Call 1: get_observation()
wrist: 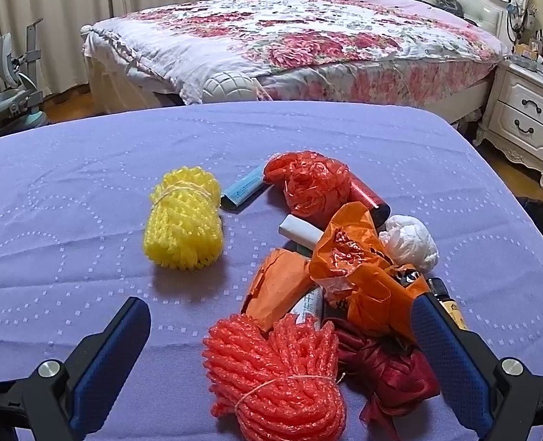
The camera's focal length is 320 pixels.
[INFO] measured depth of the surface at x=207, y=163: 11.7 inches.
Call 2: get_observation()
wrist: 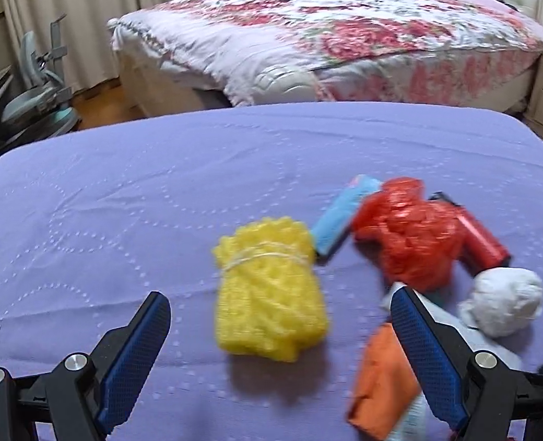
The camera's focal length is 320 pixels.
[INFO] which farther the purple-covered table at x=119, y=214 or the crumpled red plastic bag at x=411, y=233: The purple-covered table.
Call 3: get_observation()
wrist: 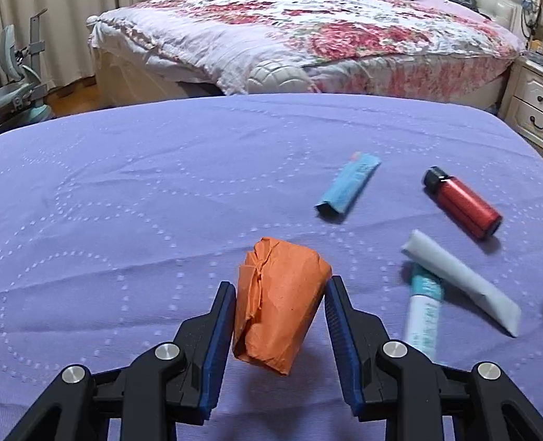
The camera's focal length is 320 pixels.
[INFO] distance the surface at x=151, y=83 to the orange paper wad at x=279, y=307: 34.3 inches.
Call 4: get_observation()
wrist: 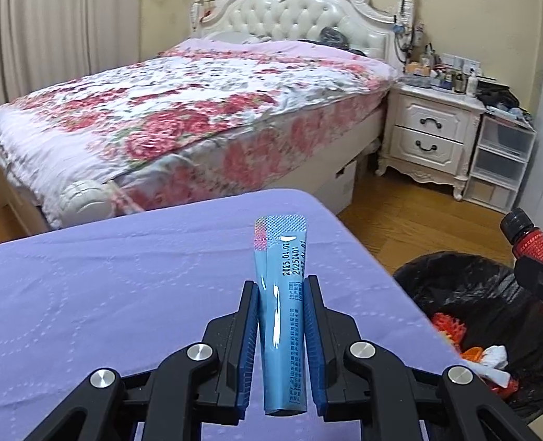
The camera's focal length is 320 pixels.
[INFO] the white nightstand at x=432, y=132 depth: 59.0 inches.
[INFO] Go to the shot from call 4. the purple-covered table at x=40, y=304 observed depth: 9.4 inches.
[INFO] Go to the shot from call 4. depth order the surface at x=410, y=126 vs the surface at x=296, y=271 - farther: The surface at x=410, y=126.
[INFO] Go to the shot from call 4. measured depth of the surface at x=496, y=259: 46.3 inches.
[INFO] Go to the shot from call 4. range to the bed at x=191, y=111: 27.5 inches.
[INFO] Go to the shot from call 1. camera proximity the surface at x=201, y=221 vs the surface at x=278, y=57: The surface at x=201, y=221.
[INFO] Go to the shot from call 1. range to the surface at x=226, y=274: 8.1 inches.
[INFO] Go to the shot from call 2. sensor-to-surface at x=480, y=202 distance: 8.2 inches.
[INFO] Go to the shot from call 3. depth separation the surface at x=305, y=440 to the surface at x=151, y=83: 26.8 inches.
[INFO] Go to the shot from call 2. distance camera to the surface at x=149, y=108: 57.6 inches.
